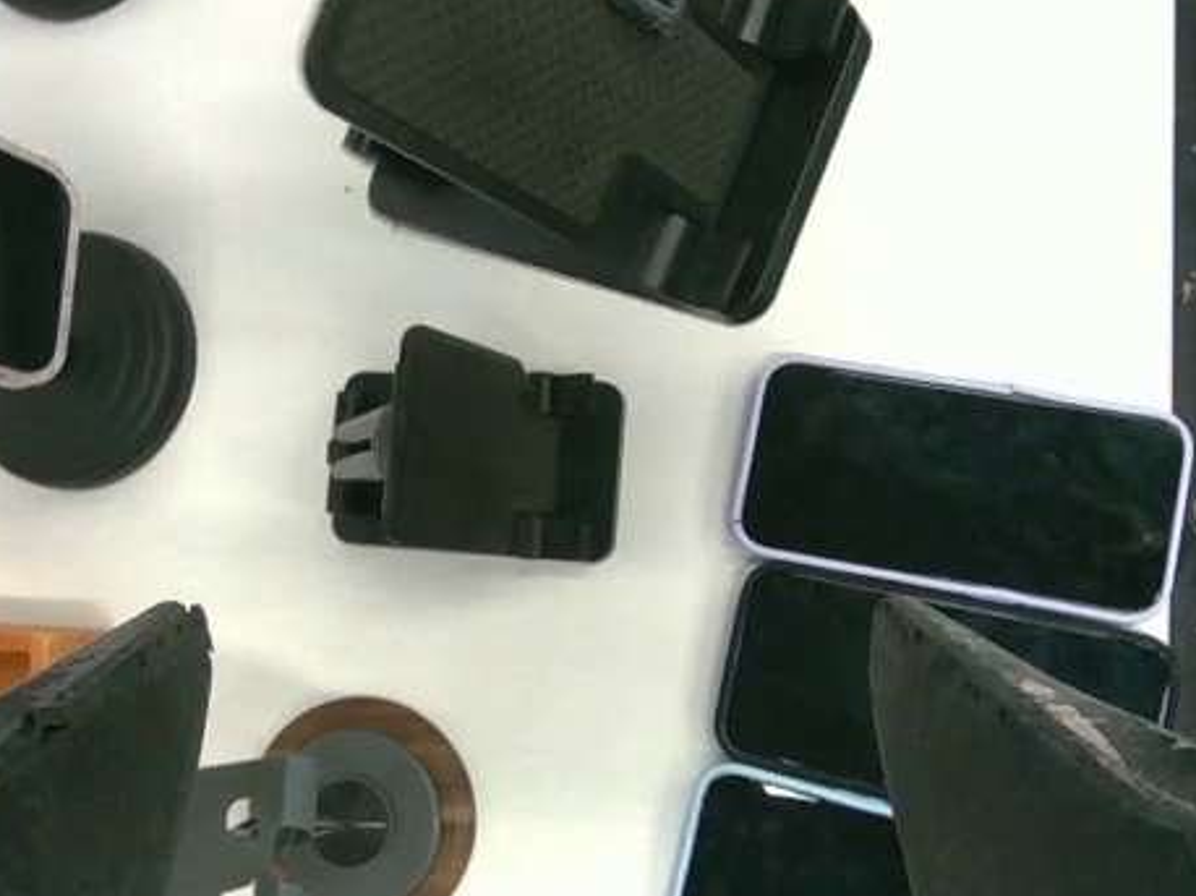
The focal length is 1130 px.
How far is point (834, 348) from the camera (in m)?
0.424
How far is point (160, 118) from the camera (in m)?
0.494
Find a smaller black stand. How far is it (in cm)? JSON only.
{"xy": [479, 458], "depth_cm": 38.1}
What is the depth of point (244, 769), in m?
0.377
